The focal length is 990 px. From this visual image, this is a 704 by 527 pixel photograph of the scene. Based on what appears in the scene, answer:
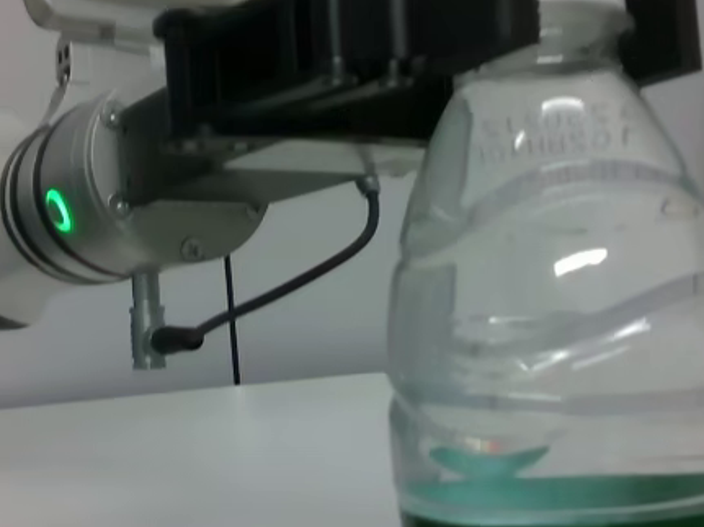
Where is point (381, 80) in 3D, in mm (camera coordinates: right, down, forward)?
(3, -21, 114)

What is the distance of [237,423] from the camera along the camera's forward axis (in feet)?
2.15

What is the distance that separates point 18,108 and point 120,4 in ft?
1.41

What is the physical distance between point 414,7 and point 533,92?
0.02 m

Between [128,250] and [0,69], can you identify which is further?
[0,69]

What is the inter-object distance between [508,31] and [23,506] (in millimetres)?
530

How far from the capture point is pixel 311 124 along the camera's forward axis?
133 millimetres

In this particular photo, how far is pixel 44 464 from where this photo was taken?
0.61 m

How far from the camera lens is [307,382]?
714 millimetres

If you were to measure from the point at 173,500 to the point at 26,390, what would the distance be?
0.20 m

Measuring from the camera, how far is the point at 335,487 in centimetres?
57.8

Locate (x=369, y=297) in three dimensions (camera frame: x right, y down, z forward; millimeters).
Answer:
(14, 26, 740)

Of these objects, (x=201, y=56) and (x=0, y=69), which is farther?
(x=0, y=69)

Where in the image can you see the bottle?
(570, 395)

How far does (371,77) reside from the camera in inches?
4.45

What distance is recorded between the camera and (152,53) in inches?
10.58

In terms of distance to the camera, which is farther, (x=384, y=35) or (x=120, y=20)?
(x=120, y=20)

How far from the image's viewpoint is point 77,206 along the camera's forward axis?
0.22m
